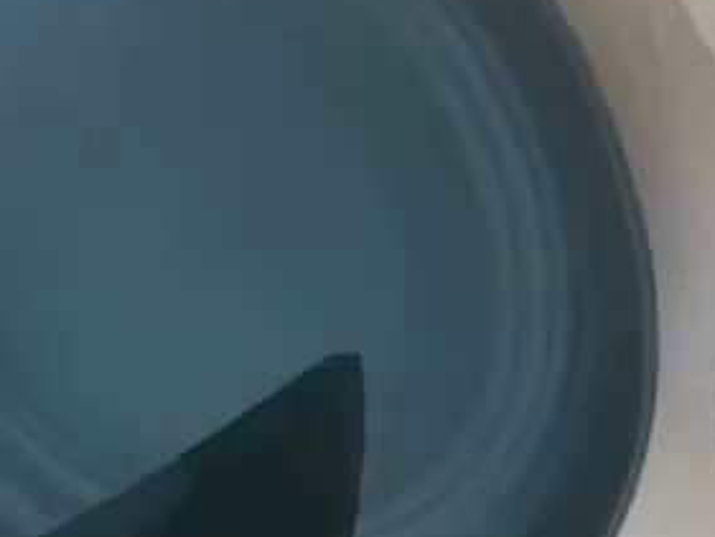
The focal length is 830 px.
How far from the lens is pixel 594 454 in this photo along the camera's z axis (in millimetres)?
185

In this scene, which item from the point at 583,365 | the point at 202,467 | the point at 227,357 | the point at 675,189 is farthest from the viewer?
the point at 227,357

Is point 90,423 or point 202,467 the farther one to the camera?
point 90,423

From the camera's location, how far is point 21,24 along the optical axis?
0.197 meters

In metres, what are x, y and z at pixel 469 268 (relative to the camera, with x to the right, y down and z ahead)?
(0.025, 0.000, 0.178)

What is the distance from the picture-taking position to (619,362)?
17.3 cm

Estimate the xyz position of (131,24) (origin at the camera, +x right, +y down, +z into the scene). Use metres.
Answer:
(-0.048, -0.053, 0.186)

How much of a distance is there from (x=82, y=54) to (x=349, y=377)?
0.128 m

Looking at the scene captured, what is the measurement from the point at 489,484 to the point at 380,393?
0.035 meters

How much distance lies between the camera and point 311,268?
0.193 metres

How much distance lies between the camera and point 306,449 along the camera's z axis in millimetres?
79

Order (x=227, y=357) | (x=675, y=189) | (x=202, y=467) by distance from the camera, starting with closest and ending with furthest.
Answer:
(x=202, y=467) < (x=675, y=189) < (x=227, y=357)

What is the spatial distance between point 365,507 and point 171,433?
56mm

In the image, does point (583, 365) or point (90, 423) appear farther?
point (90, 423)

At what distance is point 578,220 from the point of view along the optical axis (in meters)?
0.164

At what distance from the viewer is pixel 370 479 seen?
0.212 m

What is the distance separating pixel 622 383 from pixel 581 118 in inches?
2.34

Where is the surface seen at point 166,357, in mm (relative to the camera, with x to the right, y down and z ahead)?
(-48, 23, 221)

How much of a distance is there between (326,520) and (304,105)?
0.110 meters

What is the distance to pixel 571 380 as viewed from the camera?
18.0cm

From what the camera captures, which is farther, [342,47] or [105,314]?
[105,314]

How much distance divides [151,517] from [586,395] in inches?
5.20

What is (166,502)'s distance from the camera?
0.224ft
